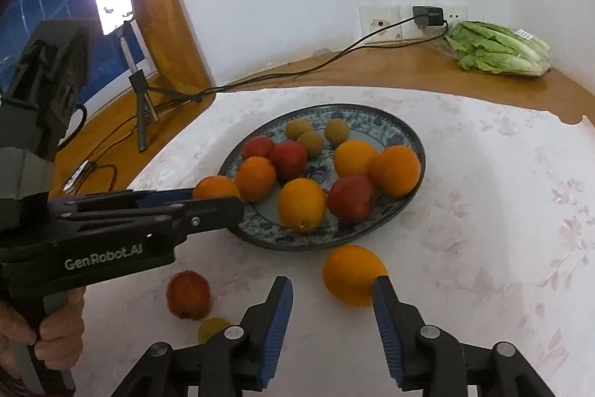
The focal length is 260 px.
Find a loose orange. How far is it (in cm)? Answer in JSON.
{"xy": [352, 275], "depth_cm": 12.0}
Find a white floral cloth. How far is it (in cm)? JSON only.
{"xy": [524, 228], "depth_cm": 15.0}
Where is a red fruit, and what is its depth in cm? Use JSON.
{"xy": [189, 294], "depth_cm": 13.8}
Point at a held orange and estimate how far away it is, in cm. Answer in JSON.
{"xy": [214, 187], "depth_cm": 15.5}
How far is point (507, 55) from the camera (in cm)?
29.7
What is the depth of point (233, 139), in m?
0.285
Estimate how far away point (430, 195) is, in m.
0.185
